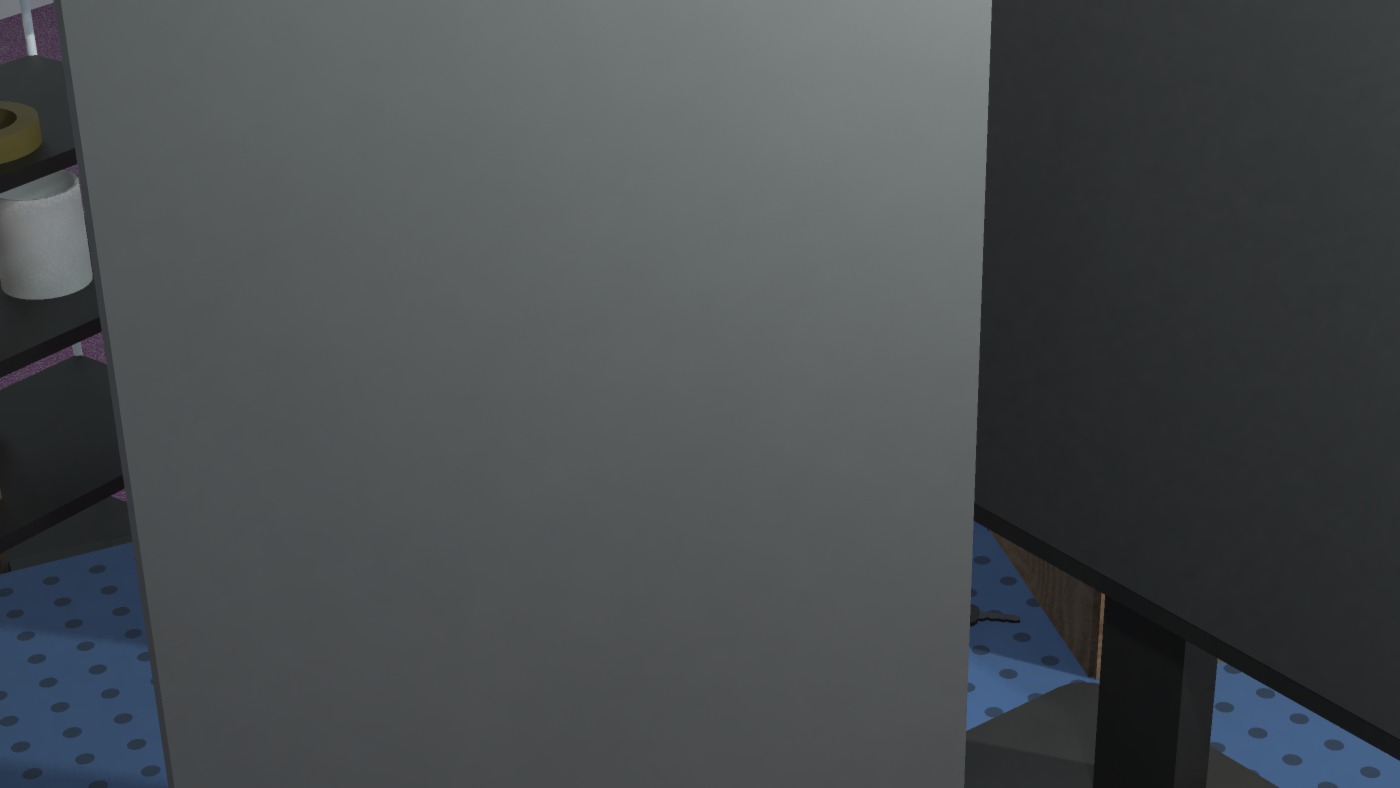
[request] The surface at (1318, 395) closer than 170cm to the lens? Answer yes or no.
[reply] yes
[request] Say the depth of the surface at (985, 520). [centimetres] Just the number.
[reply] 124
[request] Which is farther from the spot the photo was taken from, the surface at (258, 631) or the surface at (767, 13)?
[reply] surface at (258, 631)
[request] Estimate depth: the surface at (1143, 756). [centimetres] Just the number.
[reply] 121
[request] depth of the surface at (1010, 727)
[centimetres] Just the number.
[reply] 130
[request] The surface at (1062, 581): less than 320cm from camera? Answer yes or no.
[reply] yes
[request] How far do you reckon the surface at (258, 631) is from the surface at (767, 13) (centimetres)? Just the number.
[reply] 31
